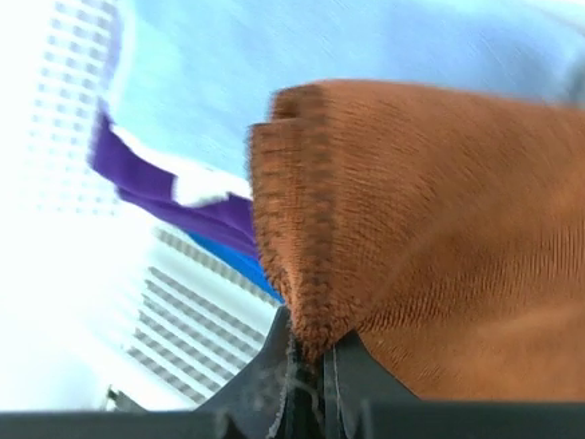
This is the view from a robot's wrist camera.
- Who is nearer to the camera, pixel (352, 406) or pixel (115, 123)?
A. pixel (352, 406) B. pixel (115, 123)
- A.
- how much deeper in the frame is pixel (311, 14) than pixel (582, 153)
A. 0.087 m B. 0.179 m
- A.
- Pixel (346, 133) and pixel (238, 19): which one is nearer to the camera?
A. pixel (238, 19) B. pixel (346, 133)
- B.
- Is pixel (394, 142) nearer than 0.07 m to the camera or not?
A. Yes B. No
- B.
